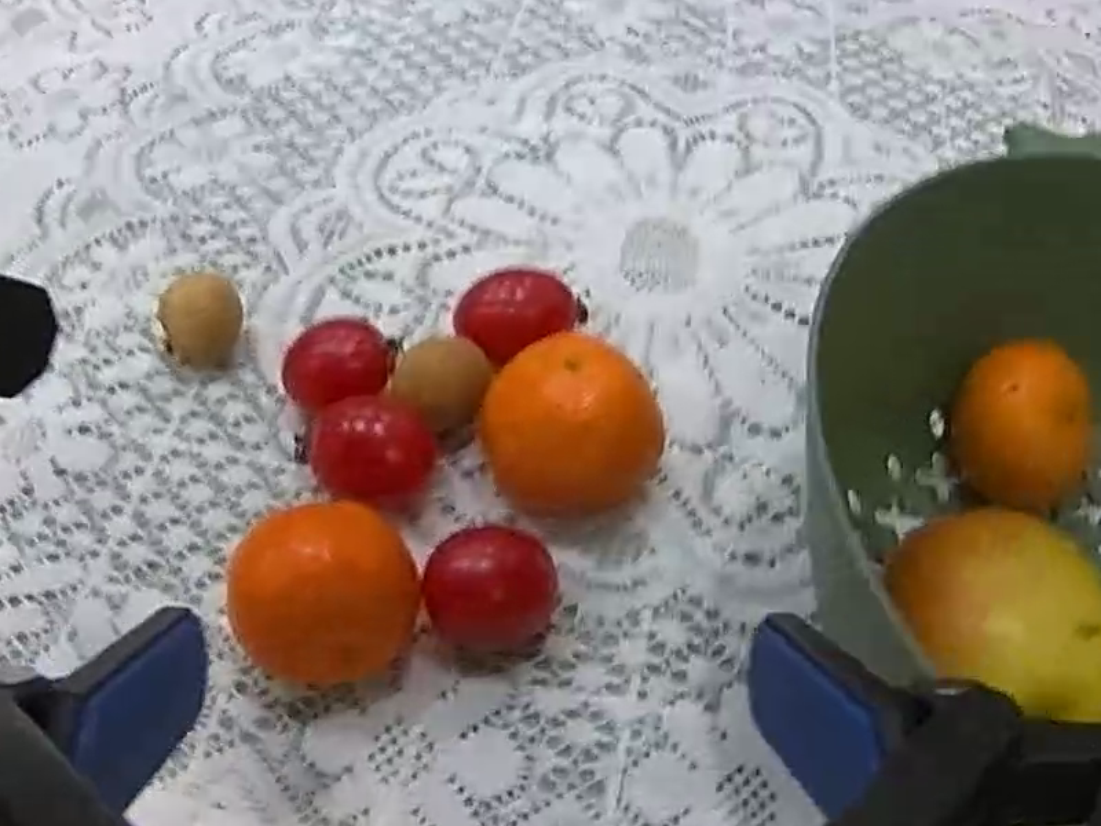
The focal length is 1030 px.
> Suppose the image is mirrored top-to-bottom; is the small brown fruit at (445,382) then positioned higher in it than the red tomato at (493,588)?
no
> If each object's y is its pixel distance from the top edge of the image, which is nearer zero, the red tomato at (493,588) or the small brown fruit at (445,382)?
the small brown fruit
